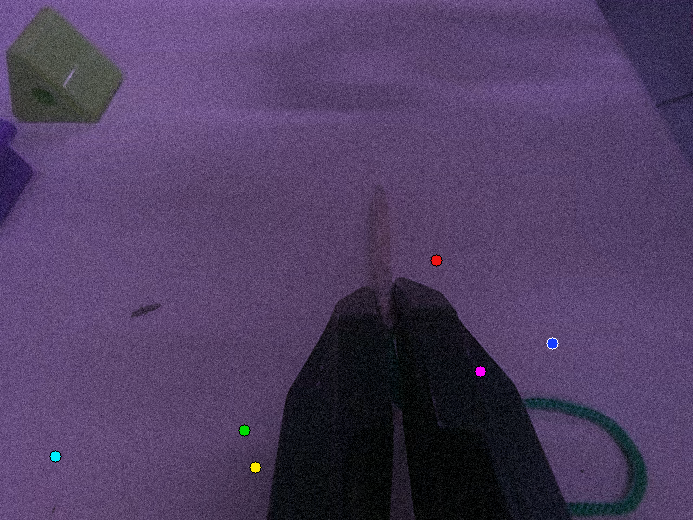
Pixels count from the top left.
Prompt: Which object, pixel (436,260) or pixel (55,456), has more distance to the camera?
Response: pixel (436,260)

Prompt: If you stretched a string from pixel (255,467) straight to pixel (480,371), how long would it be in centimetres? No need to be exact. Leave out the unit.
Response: 5

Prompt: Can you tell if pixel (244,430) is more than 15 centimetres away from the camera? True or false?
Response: False

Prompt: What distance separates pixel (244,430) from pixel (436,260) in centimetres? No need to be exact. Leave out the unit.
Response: 6

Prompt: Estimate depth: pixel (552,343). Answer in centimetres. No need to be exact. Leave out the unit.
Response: 10

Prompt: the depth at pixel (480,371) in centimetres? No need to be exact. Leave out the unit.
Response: 7

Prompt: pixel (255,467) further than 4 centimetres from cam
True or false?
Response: True

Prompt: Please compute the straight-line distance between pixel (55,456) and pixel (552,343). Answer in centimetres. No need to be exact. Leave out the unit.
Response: 11

